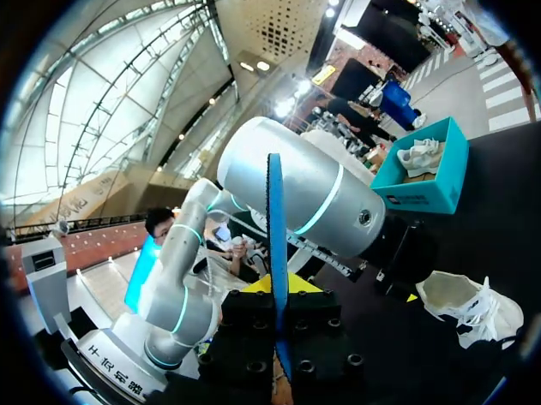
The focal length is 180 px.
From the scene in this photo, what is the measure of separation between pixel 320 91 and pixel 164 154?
18.931ft

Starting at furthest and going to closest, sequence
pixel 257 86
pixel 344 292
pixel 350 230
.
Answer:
pixel 257 86 → pixel 344 292 → pixel 350 230

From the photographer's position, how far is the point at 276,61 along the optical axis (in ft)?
17.025

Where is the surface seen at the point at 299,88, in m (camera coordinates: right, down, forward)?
(0.998, -4.195, 5.620)

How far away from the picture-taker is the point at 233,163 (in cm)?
17.0

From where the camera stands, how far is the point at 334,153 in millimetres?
1321

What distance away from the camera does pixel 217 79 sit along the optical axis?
4733 mm

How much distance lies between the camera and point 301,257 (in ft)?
4.775

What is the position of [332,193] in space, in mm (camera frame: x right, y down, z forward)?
(59, -9, 165)

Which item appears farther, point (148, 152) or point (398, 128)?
point (148, 152)

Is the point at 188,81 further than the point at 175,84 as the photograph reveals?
Yes

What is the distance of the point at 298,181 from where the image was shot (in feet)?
0.539

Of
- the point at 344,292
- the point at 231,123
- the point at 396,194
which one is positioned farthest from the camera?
the point at 231,123

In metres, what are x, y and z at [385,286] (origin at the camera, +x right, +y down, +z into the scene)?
(0.176, 0.130, 0.216)

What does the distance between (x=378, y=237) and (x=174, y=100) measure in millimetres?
5589

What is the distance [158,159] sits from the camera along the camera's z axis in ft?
16.036

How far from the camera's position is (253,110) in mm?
6196

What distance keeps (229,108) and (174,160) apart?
2805mm

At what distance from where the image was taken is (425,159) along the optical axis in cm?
46.7

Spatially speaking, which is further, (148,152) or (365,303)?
(148,152)

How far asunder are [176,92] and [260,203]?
5434 millimetres

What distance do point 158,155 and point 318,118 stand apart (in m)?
4.926
